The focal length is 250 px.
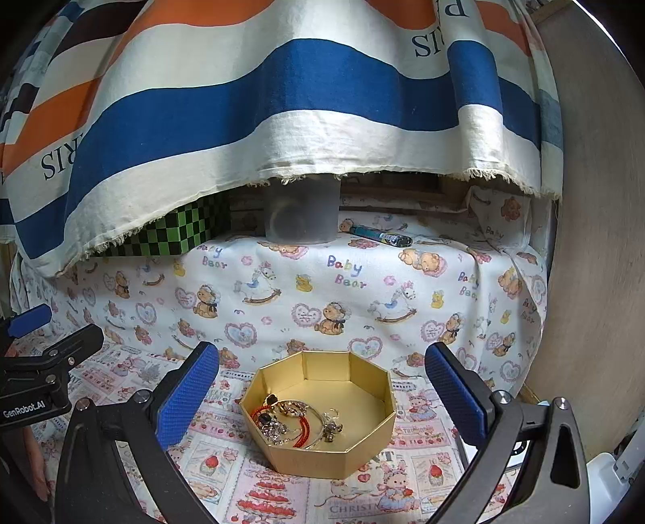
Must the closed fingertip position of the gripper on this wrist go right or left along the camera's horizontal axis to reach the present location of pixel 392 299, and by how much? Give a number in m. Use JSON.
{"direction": "right", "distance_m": 0.062}

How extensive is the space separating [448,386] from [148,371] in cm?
30.5

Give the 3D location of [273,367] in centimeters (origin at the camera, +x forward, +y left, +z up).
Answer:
(21.8, 4.6, -9.1)

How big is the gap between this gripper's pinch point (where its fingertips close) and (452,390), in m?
0.072

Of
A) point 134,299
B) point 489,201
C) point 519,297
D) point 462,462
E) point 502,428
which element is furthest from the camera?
point 489,201

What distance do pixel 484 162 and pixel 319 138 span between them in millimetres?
115

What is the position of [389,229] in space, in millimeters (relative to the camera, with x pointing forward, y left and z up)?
(306, -85, 54)

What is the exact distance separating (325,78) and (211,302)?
0.227m

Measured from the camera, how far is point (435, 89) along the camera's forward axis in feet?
0.603

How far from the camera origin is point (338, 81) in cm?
13.9

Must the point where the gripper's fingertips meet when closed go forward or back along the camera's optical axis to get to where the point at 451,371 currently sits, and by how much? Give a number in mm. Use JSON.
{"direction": "back", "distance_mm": 51}

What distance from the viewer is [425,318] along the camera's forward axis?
225 mm

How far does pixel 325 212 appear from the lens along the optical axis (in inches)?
9.24

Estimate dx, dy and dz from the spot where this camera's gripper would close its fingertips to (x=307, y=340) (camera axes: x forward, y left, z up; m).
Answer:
(0.116, 0.017, -0.033)

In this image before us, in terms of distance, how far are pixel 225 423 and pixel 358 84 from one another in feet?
0.996

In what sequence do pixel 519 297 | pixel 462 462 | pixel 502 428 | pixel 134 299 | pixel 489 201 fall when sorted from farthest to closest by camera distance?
pixel 489 201, pixel 134 299, pixel 519 297, pixel 462 462, pixel 502 428

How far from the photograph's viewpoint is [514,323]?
231mm

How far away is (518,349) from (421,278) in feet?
0.630

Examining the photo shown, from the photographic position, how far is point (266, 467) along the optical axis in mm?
140

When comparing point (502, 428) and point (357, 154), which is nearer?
point (502, 428)

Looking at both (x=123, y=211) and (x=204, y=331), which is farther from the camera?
(x=204, y=331)

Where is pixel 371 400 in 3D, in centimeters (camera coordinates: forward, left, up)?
(20.9, -4.7, -12.3)

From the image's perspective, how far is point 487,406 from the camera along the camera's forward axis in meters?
0.055

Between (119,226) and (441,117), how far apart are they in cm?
30.3

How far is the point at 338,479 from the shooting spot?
13.1 cm

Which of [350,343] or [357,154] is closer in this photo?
[357,154]

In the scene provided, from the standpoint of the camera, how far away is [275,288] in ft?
0.756
